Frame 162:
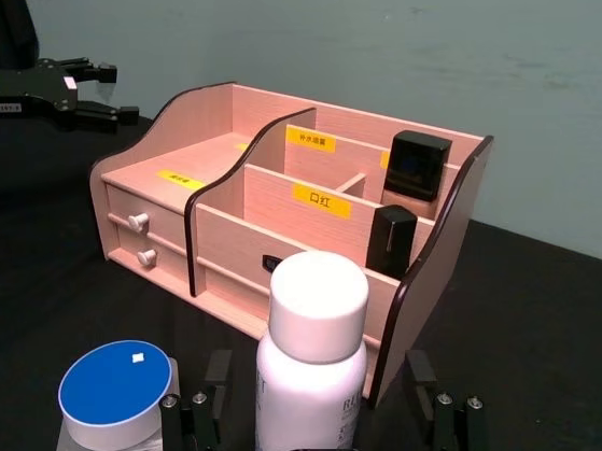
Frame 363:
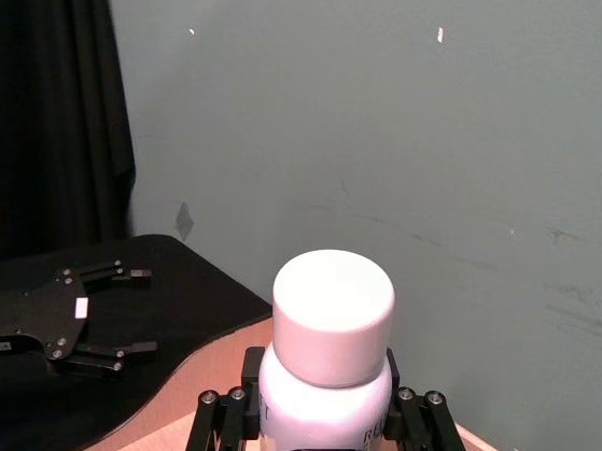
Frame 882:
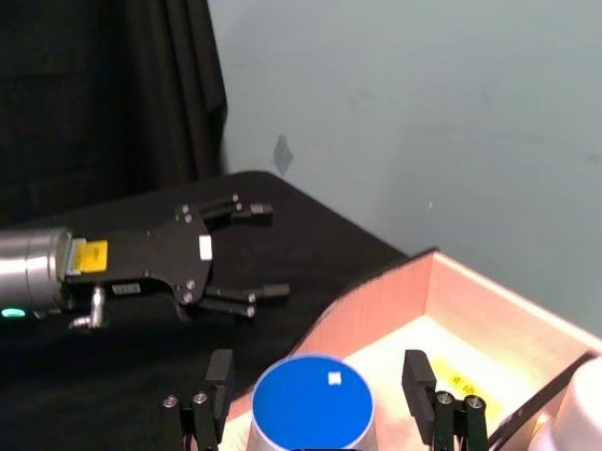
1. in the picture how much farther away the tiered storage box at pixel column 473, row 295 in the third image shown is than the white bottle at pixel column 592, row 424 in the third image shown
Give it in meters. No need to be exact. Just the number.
0.15
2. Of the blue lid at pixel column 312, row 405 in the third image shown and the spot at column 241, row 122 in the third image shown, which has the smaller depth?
blue lid at pixel column 312, row 405 in the third image shown
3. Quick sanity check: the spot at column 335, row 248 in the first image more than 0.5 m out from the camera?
Nope
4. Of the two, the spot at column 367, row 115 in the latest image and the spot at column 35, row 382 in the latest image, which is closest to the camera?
spot at column 35, row 382 in the latest image
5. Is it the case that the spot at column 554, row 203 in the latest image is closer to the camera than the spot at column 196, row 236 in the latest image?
Nope
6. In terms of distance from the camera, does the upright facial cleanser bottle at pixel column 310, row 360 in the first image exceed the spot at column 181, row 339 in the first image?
Nope
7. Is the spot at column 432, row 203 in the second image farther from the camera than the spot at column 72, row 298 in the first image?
Yep
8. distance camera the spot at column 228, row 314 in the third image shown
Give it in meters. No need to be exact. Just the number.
0.28
